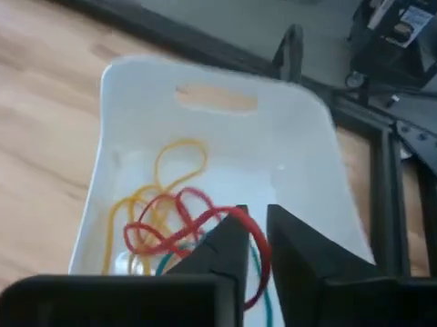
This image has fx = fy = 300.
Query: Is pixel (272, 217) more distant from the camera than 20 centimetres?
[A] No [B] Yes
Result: [A] No
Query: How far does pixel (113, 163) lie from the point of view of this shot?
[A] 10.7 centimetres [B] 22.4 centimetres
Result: [B] 22.4 centimetres
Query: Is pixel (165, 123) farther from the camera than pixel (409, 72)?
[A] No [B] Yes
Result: [A] No
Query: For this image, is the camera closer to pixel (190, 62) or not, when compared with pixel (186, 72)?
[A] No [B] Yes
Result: [A] No
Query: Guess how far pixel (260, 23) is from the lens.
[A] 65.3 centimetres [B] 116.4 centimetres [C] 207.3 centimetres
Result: [C] 207.3 centimetres
